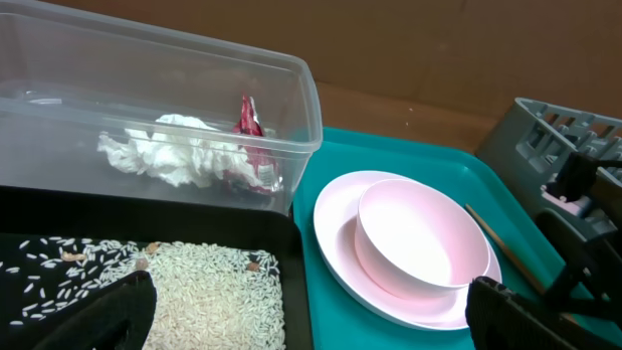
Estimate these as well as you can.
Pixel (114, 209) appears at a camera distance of 24 cm.
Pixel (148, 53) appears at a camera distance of 36 cm.
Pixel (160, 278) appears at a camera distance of 24 cm.
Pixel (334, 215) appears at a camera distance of 33 cm.
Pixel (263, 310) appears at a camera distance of 24 cm.
